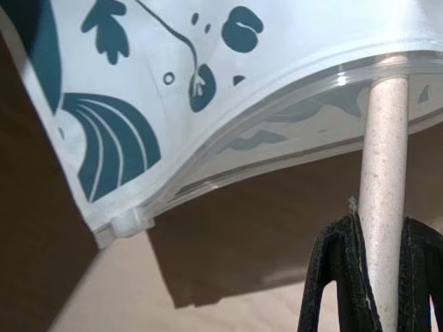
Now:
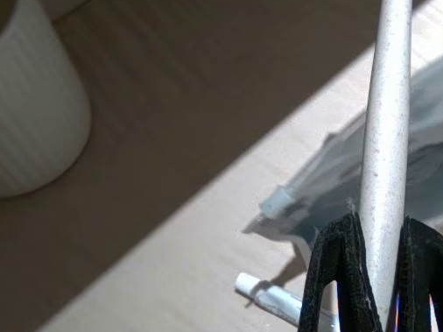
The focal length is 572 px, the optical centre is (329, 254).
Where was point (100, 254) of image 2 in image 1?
out of view
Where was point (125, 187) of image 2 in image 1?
[8, 286]
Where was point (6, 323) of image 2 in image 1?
out of view
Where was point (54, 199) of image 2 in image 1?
out of view
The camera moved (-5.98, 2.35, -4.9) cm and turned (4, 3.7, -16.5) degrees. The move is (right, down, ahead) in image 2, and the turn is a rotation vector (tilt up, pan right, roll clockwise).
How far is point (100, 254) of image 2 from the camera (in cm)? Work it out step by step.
In image 1: out of view, so can't triangulate
Estimated depth: about 29.4 cm
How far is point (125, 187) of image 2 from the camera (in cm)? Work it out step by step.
In image 1: (8, 286)
Lens distortion: small
Without the rotation = (8, 286) rotated by (-4, -3.7, 16.5) degrees = (-44, 226)
Shift in x = -44 - 125 = -169 px
Pixels from centre = -44 - 329 = -373 px
Depth = (focal length * move right - pixels from centre * move ahead) / shift = (572 * (-5.98) - (-373) * (-4.9)) / (-169) = (-3420.56 - 1827.7) / (-169) = -5248.26 / (-169) = 31.1 cm
